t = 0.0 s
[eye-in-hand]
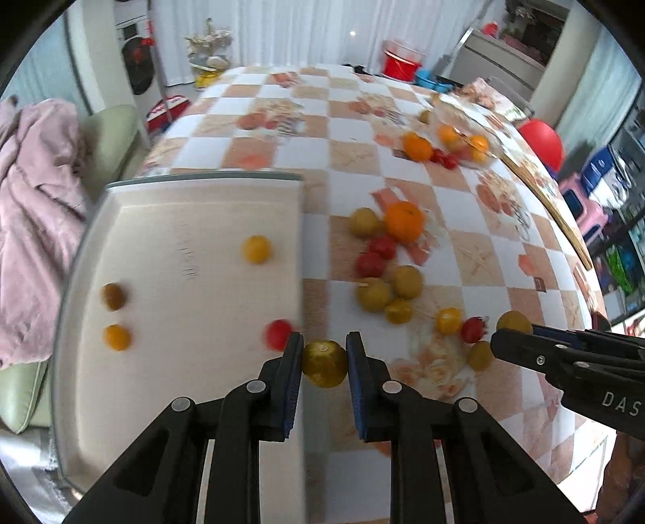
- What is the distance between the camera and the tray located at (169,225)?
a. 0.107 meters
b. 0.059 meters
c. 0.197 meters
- c
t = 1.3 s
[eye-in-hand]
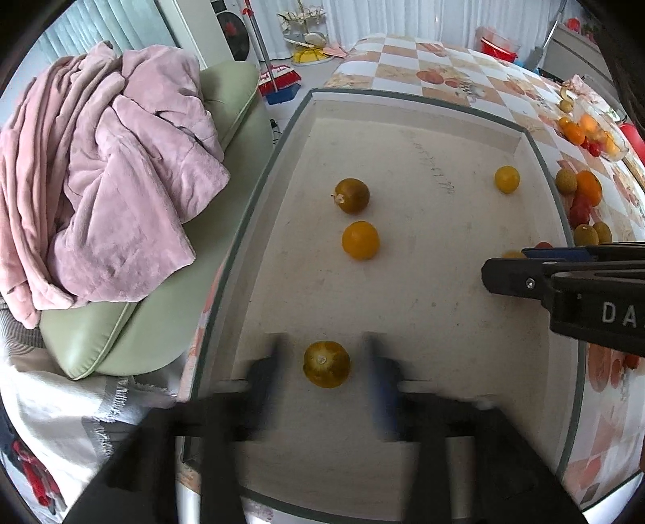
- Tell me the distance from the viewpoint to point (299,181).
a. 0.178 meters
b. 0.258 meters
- a
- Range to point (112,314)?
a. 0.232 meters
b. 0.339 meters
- b
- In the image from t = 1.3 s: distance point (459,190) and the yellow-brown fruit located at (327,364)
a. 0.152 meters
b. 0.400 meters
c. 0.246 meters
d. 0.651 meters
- a
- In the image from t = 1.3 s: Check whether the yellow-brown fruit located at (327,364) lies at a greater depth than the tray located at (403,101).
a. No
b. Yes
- a
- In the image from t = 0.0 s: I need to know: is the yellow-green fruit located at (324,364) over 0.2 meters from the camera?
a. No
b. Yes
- a
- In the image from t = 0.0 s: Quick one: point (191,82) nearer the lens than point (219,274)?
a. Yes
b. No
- b
